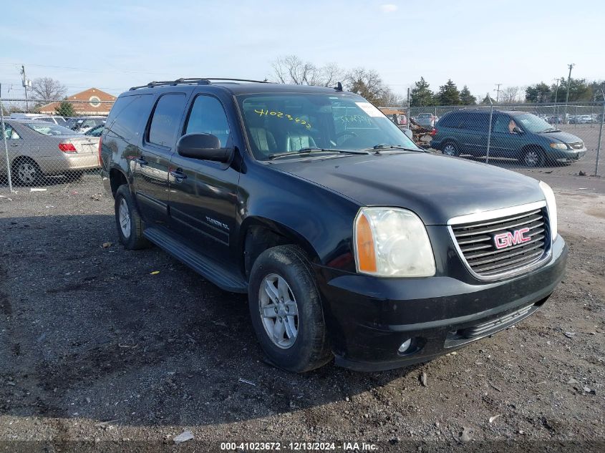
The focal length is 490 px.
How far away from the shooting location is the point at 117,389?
3111 millimetres

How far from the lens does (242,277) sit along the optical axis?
379 cm

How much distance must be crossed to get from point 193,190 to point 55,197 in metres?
7.45

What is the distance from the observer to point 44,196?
10.4 metres

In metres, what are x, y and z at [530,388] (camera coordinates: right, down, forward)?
(1.45, 1.03, 3.13)

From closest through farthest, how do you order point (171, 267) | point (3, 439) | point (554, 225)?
point (3, 439) < point (554, 225) < point (171, 267)

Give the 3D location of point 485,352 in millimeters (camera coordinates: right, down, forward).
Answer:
(1329, 917, 3582)

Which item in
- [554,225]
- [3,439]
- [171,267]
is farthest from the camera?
[171,267]

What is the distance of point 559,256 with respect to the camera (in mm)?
3312

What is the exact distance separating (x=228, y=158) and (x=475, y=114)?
13559mm

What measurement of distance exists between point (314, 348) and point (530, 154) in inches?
543

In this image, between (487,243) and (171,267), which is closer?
(487,243)

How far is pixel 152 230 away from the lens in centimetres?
538

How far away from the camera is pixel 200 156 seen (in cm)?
366

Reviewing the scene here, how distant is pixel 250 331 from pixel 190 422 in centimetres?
119

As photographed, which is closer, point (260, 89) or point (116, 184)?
point (260, 89)

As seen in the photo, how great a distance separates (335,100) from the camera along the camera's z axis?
4586 millimetres

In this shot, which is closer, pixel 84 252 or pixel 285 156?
pixel 285 156

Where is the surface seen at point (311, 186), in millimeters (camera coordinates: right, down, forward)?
(58, -248, 3043)

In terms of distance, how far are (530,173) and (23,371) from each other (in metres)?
13.1

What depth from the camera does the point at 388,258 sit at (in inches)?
105

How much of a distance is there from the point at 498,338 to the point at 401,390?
112cm

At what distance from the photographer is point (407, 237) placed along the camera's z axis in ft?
8.89
